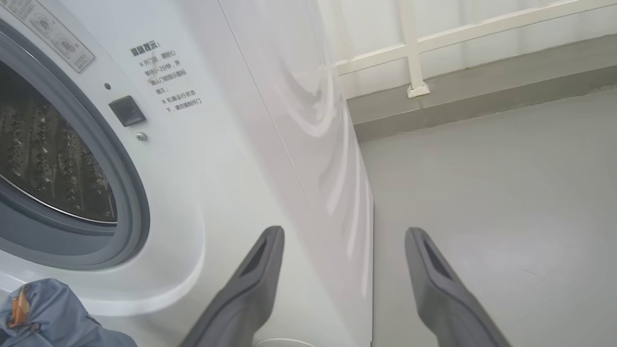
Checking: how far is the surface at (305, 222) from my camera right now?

31.6 centimetres

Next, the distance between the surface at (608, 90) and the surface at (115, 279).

128.3 centimetres

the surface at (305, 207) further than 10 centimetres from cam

Yes

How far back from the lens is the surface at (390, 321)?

51.1 centimetres

